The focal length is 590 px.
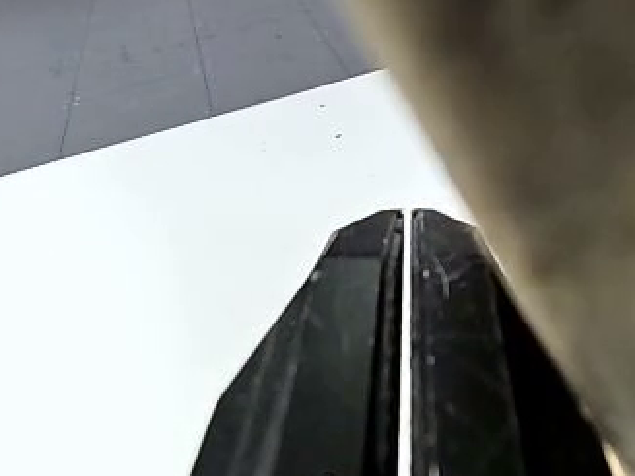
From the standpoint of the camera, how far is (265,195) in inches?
15.02

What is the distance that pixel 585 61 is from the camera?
0.115ft

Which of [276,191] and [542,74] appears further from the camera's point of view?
[276,191]

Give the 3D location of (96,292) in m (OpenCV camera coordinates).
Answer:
(-0.118, 0.029, 0.351)

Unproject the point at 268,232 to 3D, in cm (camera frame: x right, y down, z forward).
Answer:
(-2.7, -0.4, 35.5)

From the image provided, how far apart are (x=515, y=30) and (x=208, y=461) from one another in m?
0.05

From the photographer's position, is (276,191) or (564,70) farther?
(276,191)

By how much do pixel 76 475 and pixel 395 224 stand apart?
0.775ft

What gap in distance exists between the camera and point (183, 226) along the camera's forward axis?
378 mm

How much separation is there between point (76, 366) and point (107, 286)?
0.05 metres

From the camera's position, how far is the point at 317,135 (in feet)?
1.38

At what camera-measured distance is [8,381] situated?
1.043 feet

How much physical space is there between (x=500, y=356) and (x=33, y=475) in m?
0.27

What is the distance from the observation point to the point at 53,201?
0.43 meters

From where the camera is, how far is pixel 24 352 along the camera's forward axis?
1.084 ft

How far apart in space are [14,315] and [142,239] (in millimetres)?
73

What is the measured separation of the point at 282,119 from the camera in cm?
44.6

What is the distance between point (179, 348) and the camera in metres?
0.31

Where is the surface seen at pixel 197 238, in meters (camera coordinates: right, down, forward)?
(-0.069, -0.001, 0.367)

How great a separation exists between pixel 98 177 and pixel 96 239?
0.226 ft
